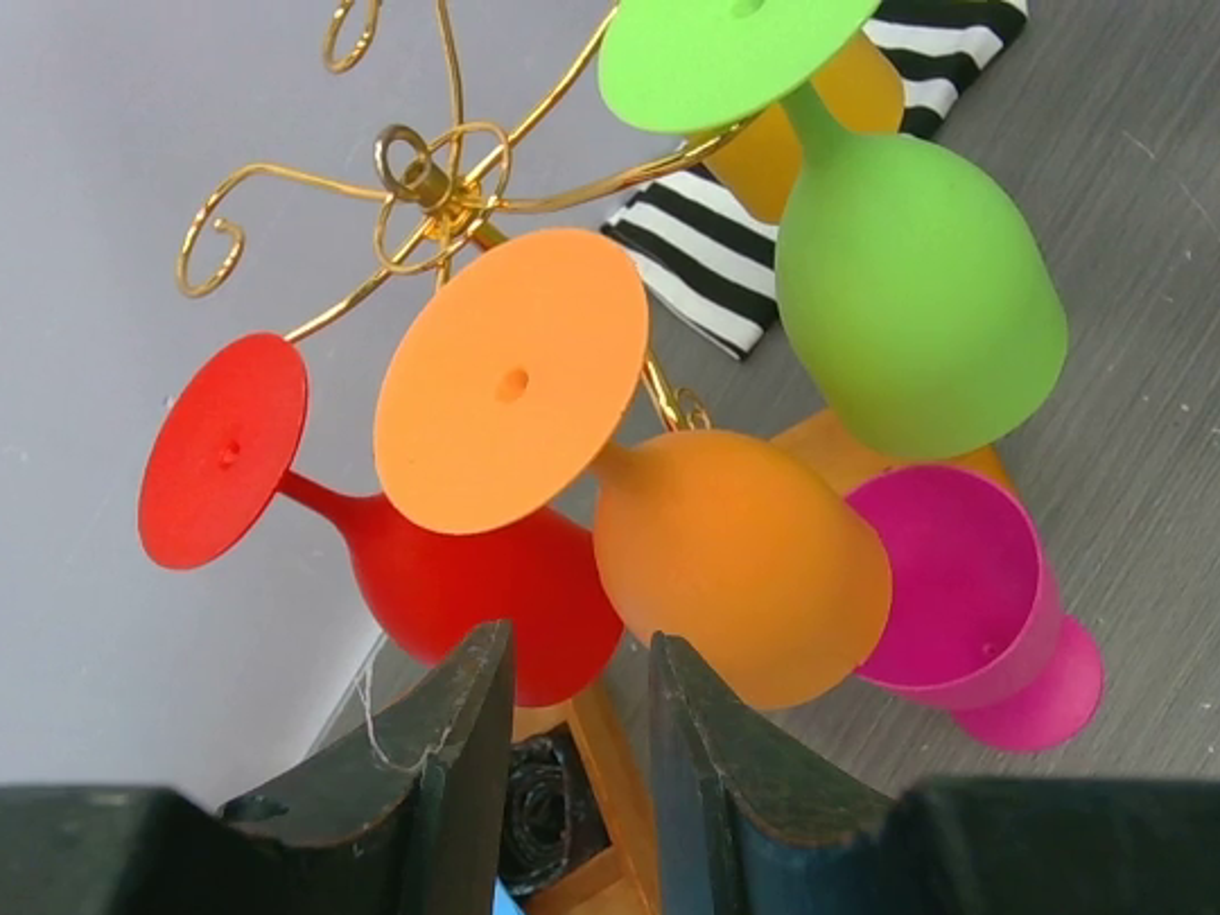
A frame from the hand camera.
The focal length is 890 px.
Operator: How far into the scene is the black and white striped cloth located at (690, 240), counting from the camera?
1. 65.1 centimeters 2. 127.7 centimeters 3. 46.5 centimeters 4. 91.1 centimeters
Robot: 1
